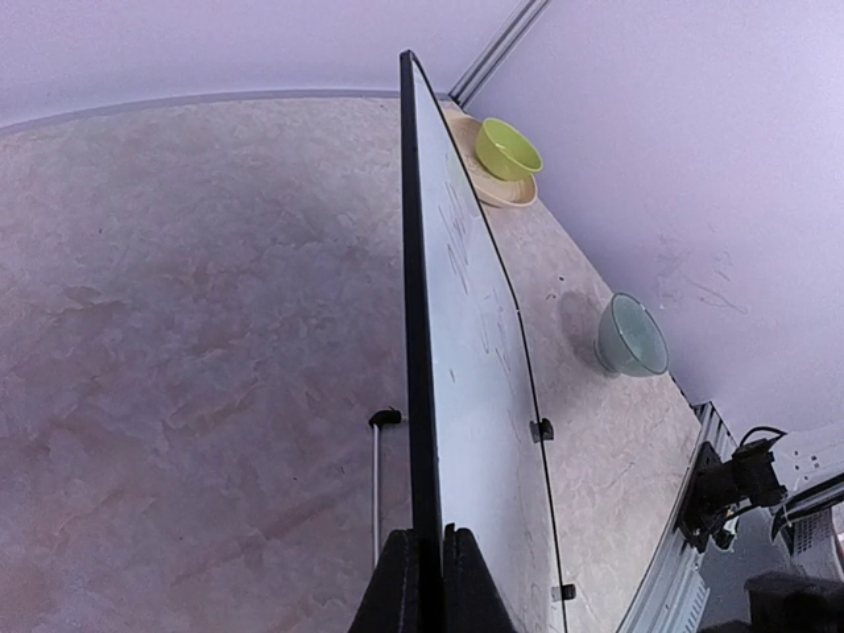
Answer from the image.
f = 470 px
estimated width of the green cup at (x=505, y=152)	98 millimeters
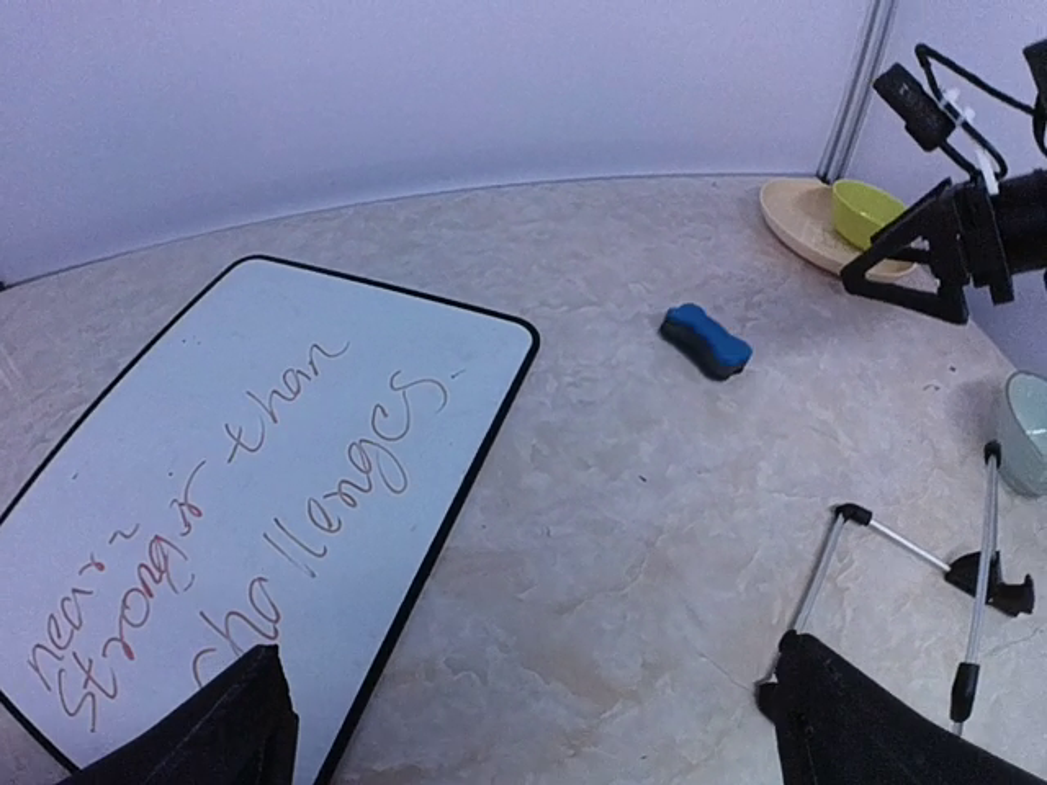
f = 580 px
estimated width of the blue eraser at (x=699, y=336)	34 millimeters
